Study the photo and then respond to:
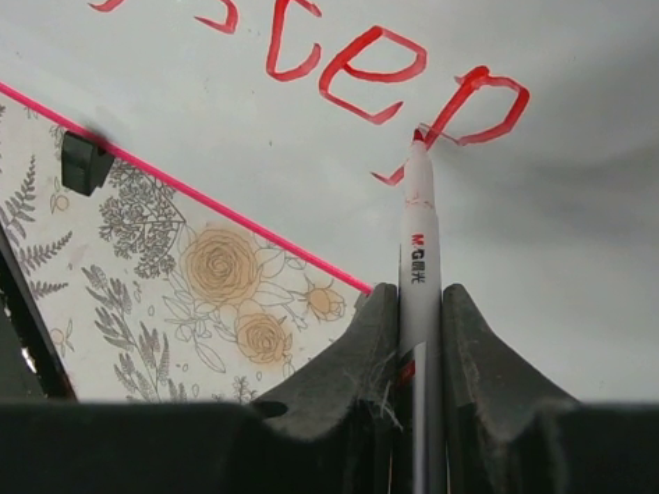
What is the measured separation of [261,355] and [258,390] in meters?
0.019

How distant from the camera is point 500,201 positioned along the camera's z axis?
18.5cm

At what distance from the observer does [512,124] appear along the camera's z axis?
162 millimetres

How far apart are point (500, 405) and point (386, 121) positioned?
0.126 meters

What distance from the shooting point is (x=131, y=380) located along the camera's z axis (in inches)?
13.49

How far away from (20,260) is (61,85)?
121 mm

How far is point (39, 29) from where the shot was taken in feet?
0.806

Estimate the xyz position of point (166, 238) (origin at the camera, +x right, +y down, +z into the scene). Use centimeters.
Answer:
(-8.1, -0.5, 32.1)

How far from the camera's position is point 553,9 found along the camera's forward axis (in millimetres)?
132

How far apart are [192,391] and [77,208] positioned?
0.368ft

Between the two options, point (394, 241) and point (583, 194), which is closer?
point (583, 194)

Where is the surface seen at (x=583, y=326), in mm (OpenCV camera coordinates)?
(92, 29, 209)

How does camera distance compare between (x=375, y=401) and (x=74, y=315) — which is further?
(x=74, y=315)

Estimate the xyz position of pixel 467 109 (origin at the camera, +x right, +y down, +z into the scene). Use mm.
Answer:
(39, -39, 166)

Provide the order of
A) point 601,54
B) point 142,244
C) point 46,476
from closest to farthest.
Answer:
point 46,476 → point 601,54 → point 142,244

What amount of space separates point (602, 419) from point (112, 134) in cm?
27.1

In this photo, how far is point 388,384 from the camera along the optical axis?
0.102 meters

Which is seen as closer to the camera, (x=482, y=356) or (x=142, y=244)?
(x=482, y=356)

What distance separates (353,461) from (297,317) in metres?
0.251

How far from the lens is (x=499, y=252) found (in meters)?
0.203

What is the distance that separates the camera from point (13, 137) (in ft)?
1.091

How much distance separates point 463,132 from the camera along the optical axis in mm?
174

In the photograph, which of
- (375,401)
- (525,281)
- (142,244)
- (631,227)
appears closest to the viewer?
(375,401)
